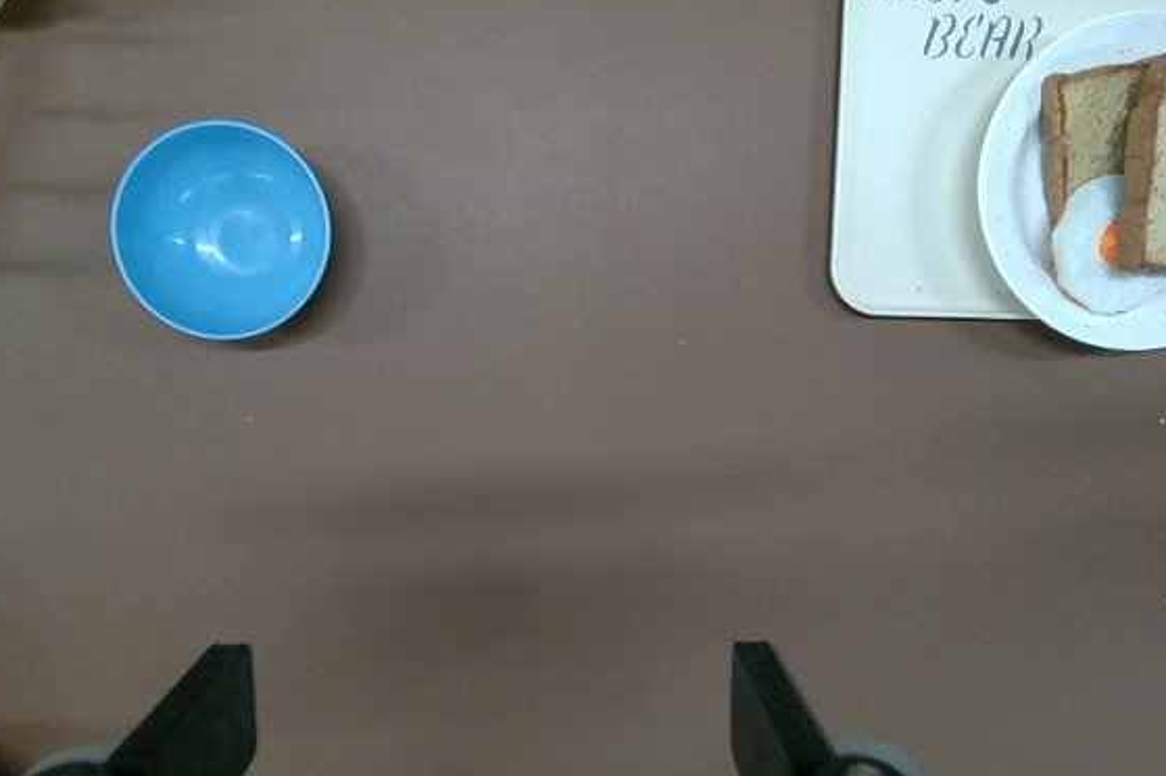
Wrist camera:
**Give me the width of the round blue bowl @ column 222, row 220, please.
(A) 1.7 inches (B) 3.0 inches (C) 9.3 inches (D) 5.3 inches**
D

